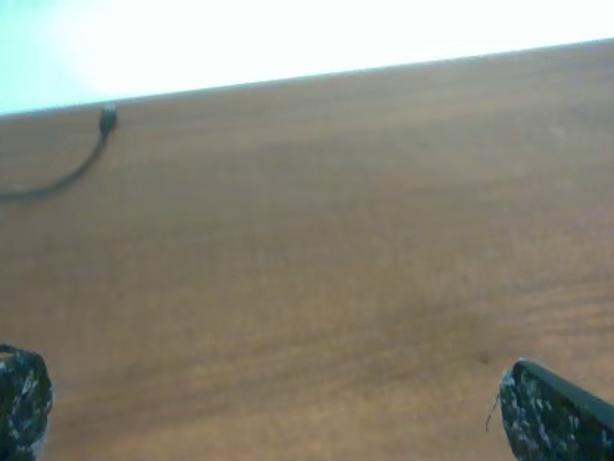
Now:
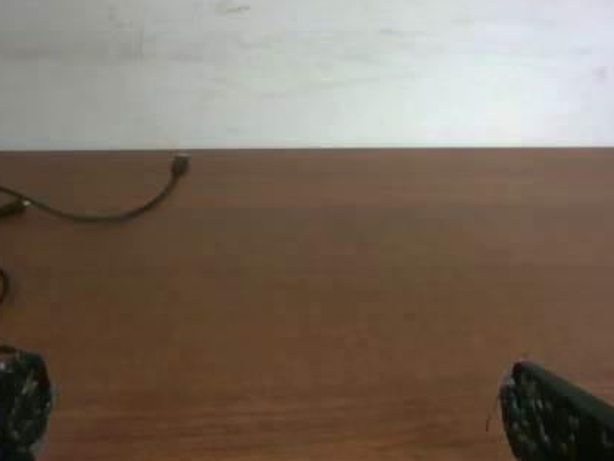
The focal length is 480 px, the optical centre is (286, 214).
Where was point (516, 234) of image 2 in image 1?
[454, 153]
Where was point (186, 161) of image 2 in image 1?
[114, 115]
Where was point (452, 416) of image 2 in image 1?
[399, 348]
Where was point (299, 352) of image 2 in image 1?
[249, 307]
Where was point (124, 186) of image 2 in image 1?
[50, 151]
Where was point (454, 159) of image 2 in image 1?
[391, 78]
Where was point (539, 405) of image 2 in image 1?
on the gripper
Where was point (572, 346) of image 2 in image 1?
[508, 262]
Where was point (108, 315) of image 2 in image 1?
[51, 298]
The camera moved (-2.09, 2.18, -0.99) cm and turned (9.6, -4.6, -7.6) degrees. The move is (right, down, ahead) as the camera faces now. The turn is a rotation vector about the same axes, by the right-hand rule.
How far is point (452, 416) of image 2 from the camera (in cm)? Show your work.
Match in image 1: (399, 348)
Lens distortion: small
Without the rotation = (399, 348) rotated by (-9.6, 4.6, 7.6) degrees = (423, 462)
Parallax in y = 462 - 416 = 46 px
Pixels from centre = 462 - 214 = 248 px
Depth = (focal length · move down - pixels from centre · move ahead) / parallax = (480 · 2.18 - 248 · (-0.99)) / 46 = (1046.4 - (-245.52)) / 46 = 1291.92 / 46 = 28.1 cm
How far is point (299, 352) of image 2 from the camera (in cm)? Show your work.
Match in image 1: (249, 307)
Lens distortion: small
Without the rotation = (249, 307) rotated by (-9.6, 4.6, 7.6) degrees = (269, 390)
Parallax in y = 390 - 352 = 38 px
Pixels from centre = 390 - 214 = 176 px
Depth = (focal length · move down - pixels from centre · move ahead) / parallax = (480 · 2.18 - 176 · (-0.99)) / 38 = (1046.4 - (-174.24)) / 38 = 1220.64 / 38 = 32.1 cm
